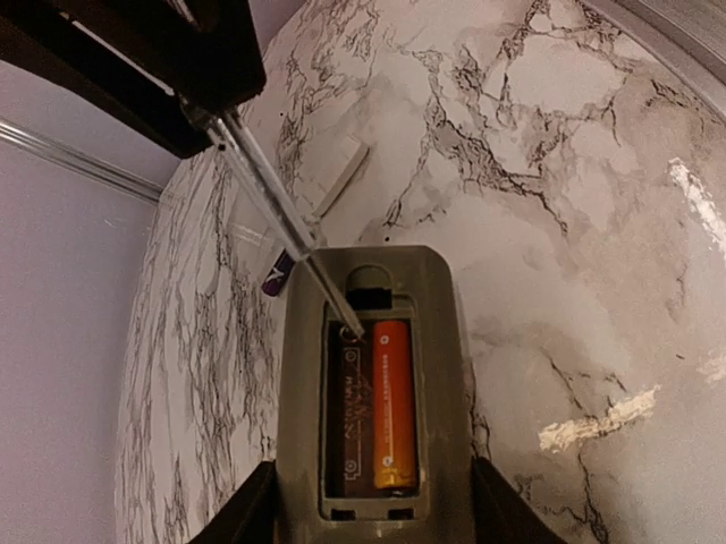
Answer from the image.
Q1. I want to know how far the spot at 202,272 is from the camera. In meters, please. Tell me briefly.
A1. That's 0.338 m.

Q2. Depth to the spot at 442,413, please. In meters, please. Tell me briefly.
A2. Estimated at 0.088 m.

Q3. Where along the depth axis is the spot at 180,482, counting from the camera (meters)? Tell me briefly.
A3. 0.255 m, roughly.

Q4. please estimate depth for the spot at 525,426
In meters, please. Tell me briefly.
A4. Looks like 0.099 m.

